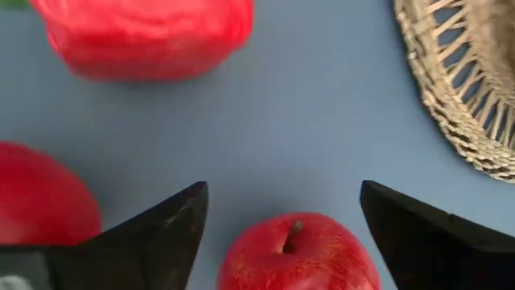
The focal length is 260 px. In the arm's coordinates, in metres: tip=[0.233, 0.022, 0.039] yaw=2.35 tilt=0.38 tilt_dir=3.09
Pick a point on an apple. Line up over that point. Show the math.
Apple: at (300, 254)
Spot straight below the gripper: (251, 168)
Offset right in the picture ≈ 0.009 m
Offset up in the picture ≈ -0.030 m
Picture right, in the arm's axes = (cos(yaw), sin(yaw)) = (cos(2.35), sin(2.35)) = (-0.703, 0.711)
Picture up, in the arm's axes = (-sin(yaw), cos(yaw)) = (-0.711, -0.703)
Move = offset right * picture right + offset up * picture up = 0.009 * (-0.703, 0.711) + (-0.030) * (-0.711, -0.703) = (0.015, 0.027) m
Target = tip + move = (0.233, 0.022) + (0.015, 0.027) = (0.248, 0.049) m
Distance to move = sqrt(0.015^2 + 0.027^2) = 0.031 m
Lined up before moving (within 0.02 m)? 0.031 >= 0.02, so no
